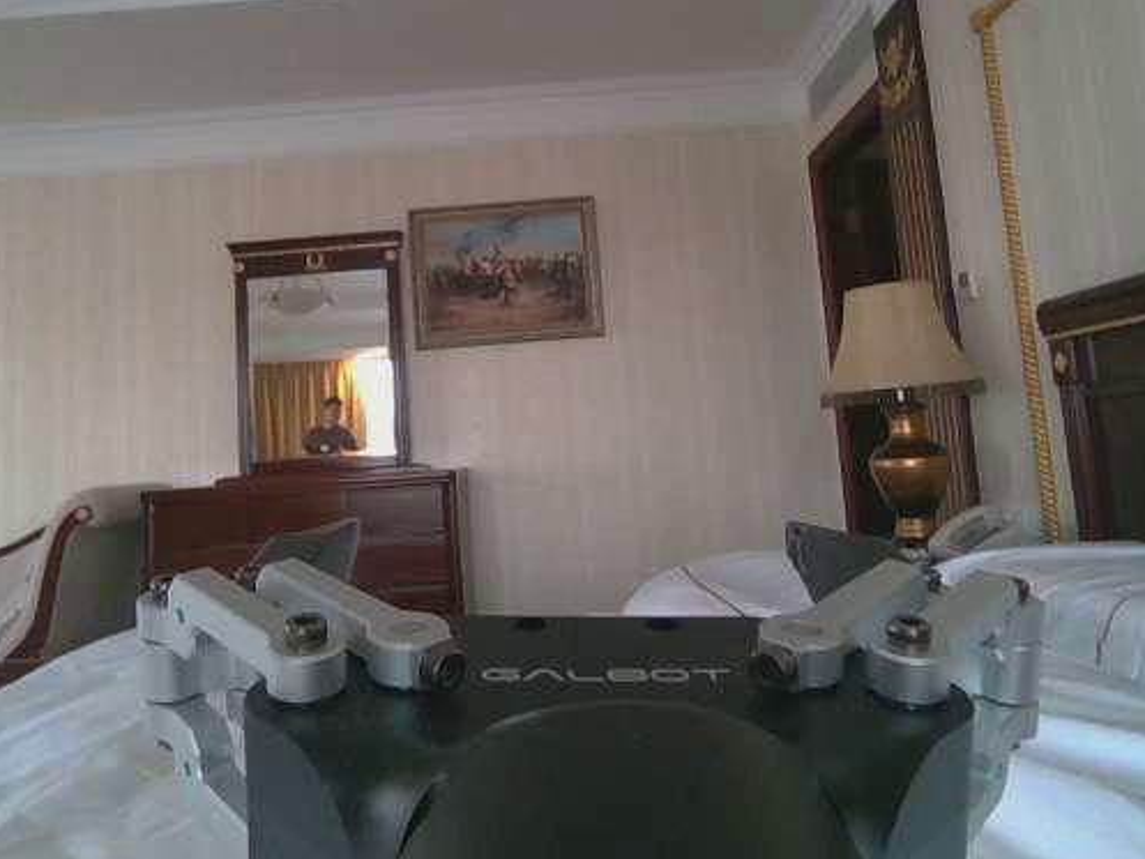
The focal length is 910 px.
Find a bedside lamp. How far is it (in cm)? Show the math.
Pixel: (897, 348)
Endpoints: (849, 290), (948, 478)
Apparent size = √((948 - 849)² + (478 - 290)²) = 212 px
Physical size ≈ 56.0 cm
Distance from the camera = focal length × physical size / apparent size = 910 × 56.0 / 212 = 240.4 cm
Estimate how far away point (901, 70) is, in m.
2.735
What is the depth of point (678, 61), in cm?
363.2
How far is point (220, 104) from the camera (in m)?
3.700
